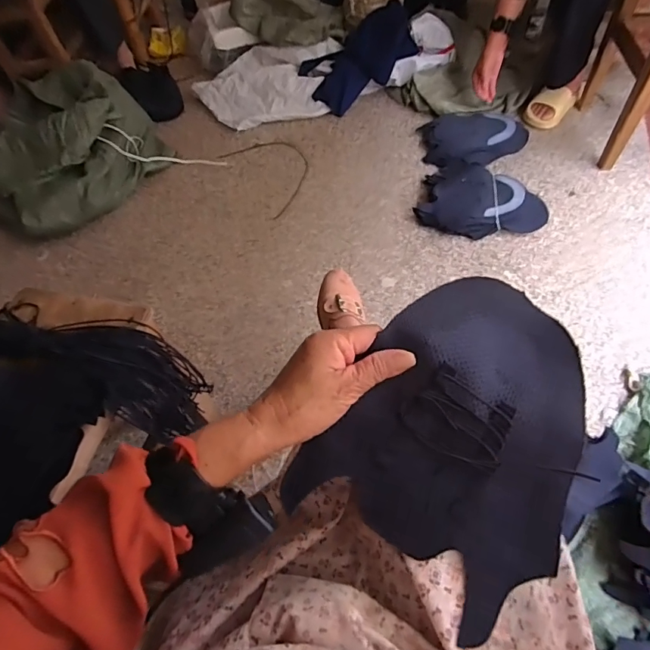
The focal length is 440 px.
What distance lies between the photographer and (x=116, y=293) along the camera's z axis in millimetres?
1125

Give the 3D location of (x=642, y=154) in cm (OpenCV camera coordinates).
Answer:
(86.8, -46.6, 123.8)

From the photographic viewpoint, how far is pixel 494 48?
48.75 inches

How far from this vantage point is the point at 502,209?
3.608 ft

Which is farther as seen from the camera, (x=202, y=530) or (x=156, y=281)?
(x=156, y=281)

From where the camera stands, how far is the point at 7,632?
24.1cm

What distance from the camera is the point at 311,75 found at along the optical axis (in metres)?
1.459

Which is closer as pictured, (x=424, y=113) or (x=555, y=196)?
(x=555, y=196)

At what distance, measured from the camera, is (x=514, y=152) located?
1.288 metres

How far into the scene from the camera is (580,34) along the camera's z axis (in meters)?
1.200

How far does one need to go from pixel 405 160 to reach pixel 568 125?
19.58 inches

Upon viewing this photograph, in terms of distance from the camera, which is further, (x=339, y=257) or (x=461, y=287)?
(x=339, y=257)

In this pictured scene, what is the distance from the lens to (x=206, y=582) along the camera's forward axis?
14.43 inches

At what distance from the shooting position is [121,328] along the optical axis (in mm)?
563

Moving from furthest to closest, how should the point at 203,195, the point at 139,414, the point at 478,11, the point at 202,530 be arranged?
the point at 478,11
the point at 203,195
the point at 139,414
the point at 202,530

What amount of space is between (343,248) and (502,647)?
949 mm

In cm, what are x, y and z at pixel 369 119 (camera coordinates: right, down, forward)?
(14.2, -65.8, 143.0)

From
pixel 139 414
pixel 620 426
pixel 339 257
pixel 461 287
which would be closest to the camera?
pixel 461 287

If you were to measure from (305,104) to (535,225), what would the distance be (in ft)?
2.713

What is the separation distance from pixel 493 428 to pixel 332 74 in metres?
1.443

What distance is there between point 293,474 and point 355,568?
0.338 ft

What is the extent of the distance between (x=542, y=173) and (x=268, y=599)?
1.278 meters

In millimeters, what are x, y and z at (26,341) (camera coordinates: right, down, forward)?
(-363, 20, 530)
